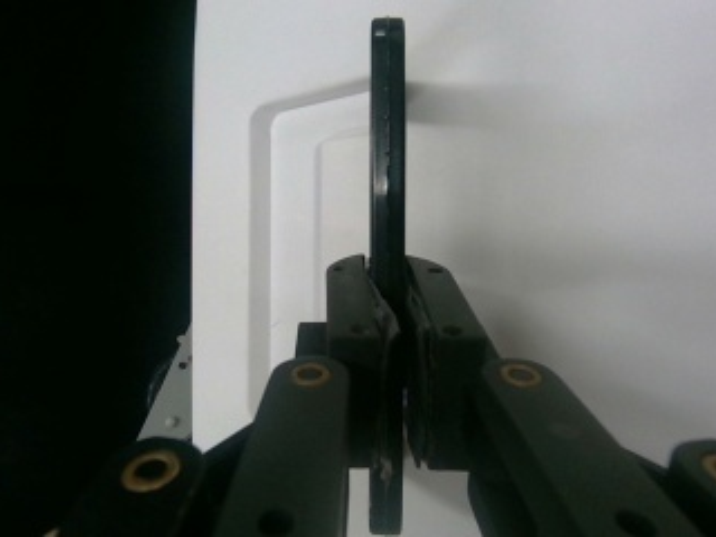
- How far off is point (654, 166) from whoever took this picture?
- 22.8 cm
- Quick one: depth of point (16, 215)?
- 86.2 cm
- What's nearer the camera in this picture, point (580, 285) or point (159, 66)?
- Point (580, 285)
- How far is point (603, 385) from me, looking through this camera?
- 24.4 cm
